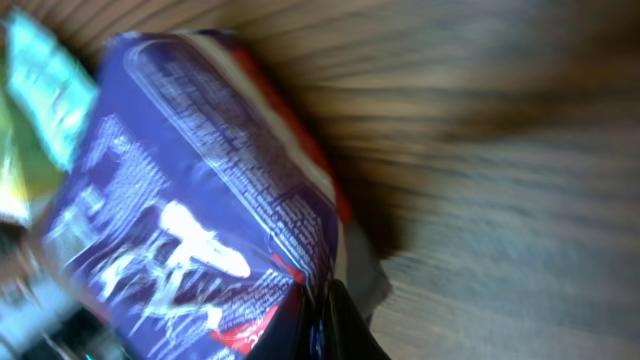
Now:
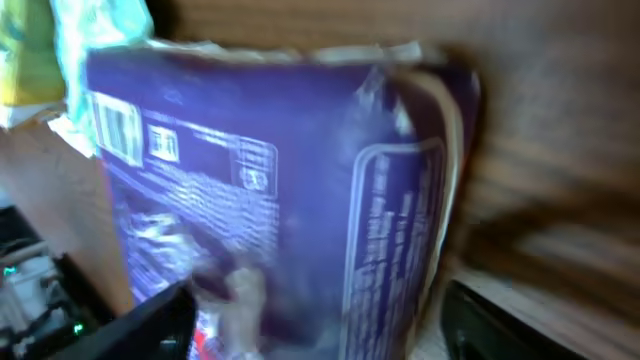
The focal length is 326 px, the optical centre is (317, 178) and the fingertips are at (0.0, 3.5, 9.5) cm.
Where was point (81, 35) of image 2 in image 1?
[51, 121]
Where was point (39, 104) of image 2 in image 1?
[49, 191]
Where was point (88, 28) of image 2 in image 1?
[53, 116]
